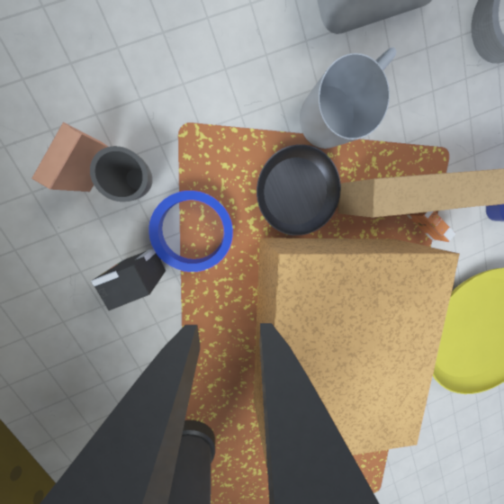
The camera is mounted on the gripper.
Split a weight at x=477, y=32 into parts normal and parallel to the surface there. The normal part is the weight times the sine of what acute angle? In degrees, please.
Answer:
0
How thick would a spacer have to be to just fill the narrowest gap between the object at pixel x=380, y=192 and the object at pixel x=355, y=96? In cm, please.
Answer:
4
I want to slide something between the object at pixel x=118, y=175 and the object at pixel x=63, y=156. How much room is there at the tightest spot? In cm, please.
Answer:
1
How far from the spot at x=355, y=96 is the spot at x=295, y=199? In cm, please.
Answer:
14
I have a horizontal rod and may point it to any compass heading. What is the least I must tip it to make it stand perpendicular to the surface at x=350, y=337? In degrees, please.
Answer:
90
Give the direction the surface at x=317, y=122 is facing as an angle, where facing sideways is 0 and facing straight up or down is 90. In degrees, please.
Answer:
3
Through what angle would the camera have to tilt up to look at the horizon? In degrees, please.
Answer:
75
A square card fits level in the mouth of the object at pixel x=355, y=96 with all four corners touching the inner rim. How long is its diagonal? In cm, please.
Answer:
8
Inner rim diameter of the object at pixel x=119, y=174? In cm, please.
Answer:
4
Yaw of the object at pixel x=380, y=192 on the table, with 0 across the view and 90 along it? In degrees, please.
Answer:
5
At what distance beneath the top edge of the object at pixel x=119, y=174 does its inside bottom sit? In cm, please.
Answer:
5
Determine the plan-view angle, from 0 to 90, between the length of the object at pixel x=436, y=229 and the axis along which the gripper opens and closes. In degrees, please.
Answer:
38
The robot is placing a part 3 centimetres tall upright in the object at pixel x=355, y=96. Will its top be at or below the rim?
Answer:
yep
